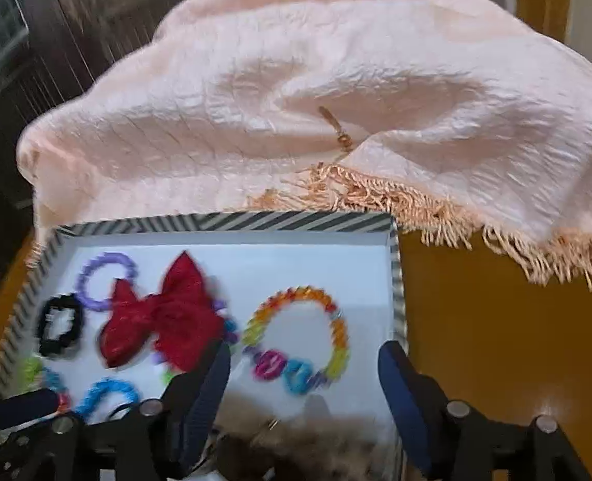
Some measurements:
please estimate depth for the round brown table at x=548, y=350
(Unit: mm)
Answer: 157
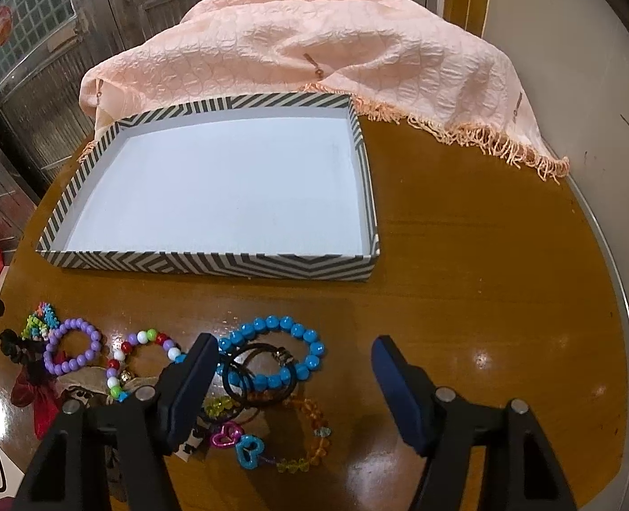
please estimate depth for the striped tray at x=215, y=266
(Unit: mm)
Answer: 181
